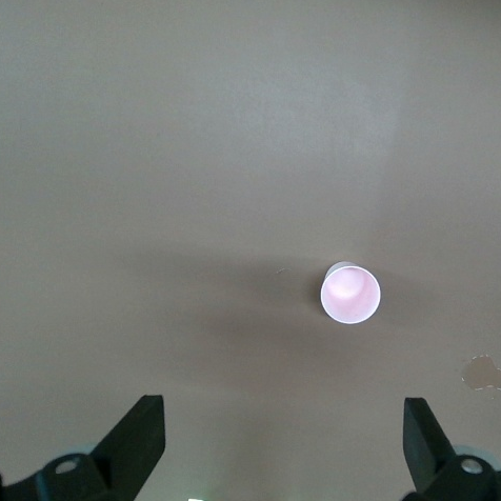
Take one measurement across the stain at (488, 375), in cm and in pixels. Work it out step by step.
True span: about 4.9 cm
Edge pixels: (474, 390), (496, 368)
Span in pixels = sqrt((496 - 474)^2 + (390 - 368)^2) = 31 px
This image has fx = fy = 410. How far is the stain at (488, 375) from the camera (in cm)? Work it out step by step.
Depth = focal length * true span / span in pixels = 410 * 4.9 / 31 = 64.8 cm
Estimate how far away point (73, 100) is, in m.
0.549
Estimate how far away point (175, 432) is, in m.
0.637
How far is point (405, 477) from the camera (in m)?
0.670
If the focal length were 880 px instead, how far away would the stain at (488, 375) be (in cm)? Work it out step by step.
Depth = focal length * true span / span in pixels = 880 * 4.9 / 31 = 139.1 cm
